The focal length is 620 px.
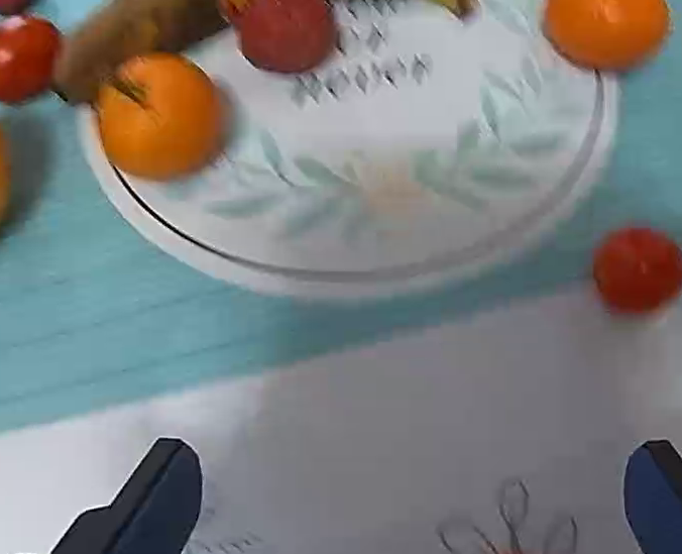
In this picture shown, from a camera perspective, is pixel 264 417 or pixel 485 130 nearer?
pixel 264 417

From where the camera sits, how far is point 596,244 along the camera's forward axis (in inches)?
7.39

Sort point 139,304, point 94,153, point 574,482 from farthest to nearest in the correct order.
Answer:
point 94,153, point 139,304, point 574,482

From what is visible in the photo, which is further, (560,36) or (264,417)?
(560,36)

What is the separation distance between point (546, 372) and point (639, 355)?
3.1 centimetres

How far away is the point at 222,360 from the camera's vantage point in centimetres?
17.6

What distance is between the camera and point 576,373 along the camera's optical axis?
172 mm

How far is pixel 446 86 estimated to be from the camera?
0.212m

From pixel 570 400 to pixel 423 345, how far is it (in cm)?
4.6

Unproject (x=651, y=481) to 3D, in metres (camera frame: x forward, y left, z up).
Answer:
(0.098, -0.056, -0.037)

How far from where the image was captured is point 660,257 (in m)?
0.161

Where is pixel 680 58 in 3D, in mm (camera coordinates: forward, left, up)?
(220, -140, 93)

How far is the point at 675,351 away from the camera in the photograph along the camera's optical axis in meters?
0.173

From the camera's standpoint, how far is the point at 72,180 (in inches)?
7.90

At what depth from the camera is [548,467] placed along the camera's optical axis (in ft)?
0.530

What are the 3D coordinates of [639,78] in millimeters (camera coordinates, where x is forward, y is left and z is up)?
(215, -116, 79)

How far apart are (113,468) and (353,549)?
71 mm

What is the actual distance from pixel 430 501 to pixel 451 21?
17.4 centimetres

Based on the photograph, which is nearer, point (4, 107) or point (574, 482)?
point (574, 482)

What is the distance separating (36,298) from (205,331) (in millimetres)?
60

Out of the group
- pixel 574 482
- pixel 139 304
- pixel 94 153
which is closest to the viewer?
pixel 574 482

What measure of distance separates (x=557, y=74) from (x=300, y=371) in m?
0.145

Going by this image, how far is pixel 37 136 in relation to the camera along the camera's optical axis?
20.9cm
